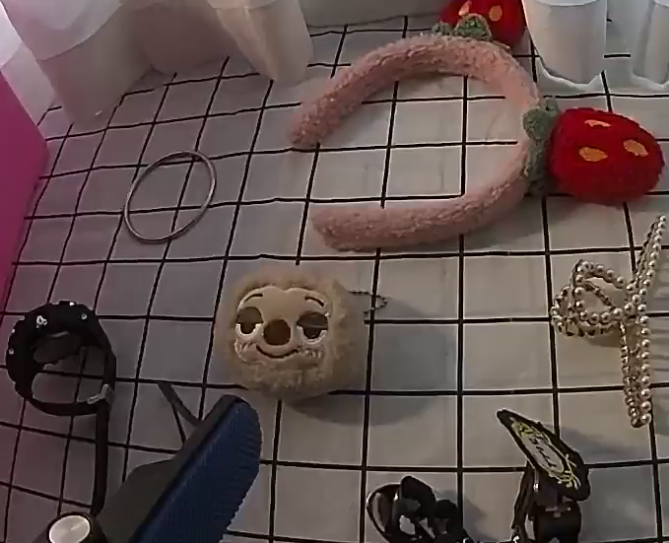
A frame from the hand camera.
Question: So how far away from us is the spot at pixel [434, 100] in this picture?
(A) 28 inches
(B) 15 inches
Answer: (B)

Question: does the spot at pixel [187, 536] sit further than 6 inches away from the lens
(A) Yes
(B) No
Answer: (B)

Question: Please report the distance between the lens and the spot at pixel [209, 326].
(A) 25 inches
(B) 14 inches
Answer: (B)

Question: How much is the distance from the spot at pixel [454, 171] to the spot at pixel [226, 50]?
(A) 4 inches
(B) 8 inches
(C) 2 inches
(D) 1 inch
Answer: (B)

